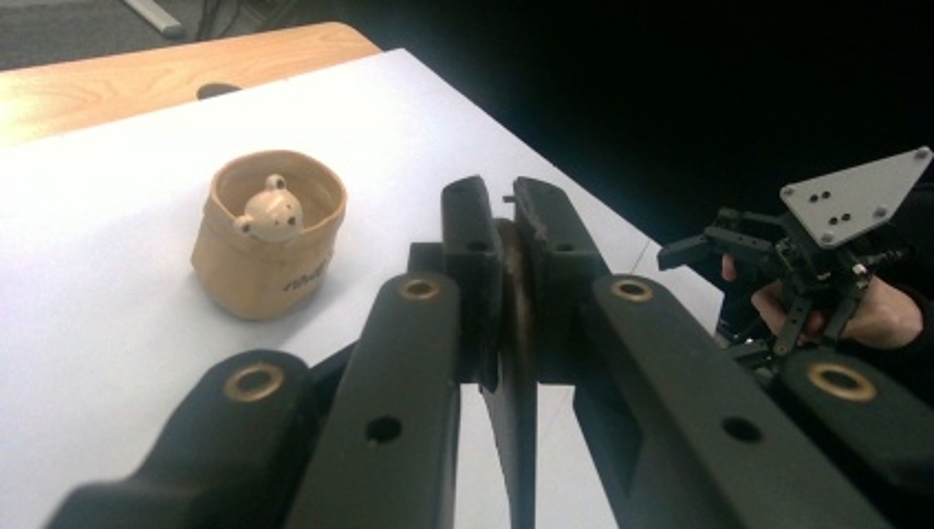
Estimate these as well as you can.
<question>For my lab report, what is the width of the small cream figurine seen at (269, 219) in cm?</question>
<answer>2.9</answer>
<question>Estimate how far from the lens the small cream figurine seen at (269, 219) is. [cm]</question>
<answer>23.7</answer>
